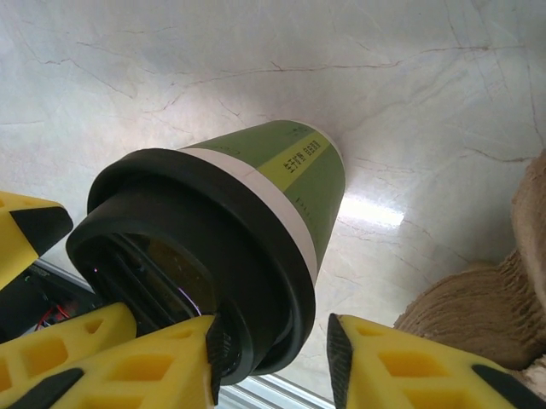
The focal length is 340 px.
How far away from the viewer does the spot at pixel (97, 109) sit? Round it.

10 inches.

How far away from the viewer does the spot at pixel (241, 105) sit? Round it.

8 inches.

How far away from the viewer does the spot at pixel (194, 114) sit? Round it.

9 inches.

